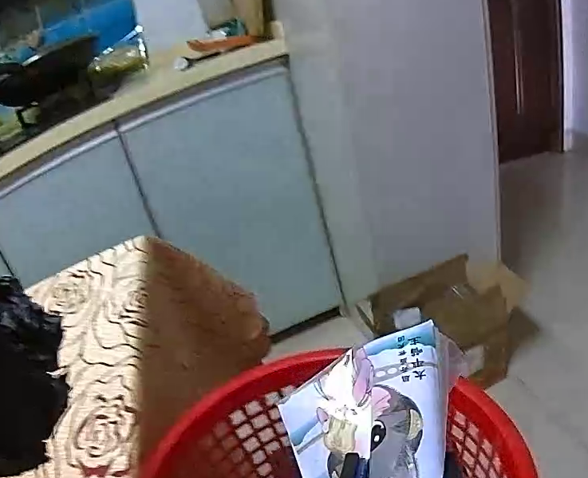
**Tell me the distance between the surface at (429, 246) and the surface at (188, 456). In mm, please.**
843 millimeters

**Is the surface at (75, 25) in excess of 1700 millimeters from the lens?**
nope

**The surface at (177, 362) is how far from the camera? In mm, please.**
413 millimeters

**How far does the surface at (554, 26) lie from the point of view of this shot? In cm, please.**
180.2 centimeters

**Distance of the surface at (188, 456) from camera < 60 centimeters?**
yep

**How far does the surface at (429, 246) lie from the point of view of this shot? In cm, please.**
101.9 centimeters

